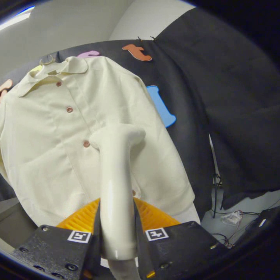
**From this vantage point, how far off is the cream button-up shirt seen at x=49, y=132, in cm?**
Roughly 22.6 cm.

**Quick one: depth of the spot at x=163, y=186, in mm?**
Roughly 259 mm.

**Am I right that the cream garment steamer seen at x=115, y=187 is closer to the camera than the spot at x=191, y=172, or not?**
Yes.

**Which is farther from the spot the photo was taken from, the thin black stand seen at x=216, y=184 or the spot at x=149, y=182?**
The thin black stand seen at x=216, y=184.

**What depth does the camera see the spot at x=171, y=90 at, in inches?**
Roughly 30.0 in.

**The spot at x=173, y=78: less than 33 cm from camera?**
No.

